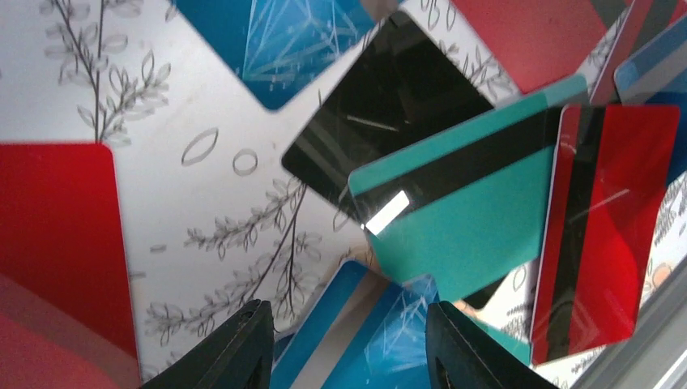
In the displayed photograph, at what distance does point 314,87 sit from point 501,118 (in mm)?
58

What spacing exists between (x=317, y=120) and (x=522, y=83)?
66 mm

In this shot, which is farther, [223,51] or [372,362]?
[372,362]

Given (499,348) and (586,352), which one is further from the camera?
(586,352)

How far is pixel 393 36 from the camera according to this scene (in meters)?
0.095

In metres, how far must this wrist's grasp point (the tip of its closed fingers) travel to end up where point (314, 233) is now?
0.026

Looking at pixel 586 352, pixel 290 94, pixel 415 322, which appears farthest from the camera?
pixel 586 352

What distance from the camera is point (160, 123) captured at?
8.3 centimetres

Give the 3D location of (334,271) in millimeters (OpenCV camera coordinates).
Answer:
(-3, 23, 102)

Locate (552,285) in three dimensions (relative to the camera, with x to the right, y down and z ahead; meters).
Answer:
(0.074, 0.033, 0.124)

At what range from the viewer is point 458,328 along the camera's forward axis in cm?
7.4

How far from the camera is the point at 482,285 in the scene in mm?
118

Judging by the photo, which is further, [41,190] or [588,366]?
[588,366]

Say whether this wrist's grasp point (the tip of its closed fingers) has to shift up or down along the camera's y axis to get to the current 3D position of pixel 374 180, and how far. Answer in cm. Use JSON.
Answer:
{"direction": "up", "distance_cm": 3.8}

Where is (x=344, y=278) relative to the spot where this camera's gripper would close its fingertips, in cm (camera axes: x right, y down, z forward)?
(-0.2, -1.0, 0.8)

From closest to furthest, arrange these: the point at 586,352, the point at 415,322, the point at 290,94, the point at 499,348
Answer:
the point at 499,348, the point at 290,94, the point at 415,322, the point at 586,352

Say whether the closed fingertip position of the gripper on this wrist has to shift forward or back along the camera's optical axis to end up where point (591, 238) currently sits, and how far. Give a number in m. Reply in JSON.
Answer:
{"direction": "forward", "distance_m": 0.030}

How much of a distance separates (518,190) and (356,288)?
0.202 ft

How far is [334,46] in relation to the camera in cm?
9.1

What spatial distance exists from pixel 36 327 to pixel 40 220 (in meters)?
0.026

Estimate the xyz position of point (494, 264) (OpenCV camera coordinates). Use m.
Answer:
(0.050, 0.024, 0.117)

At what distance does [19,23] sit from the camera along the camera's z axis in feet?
0.236

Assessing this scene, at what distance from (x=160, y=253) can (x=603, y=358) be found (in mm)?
174

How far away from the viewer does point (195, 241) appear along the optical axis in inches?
3.54

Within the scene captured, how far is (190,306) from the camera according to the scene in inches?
3.64

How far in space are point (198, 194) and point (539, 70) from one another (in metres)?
0.108

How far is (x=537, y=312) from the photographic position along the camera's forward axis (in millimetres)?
125
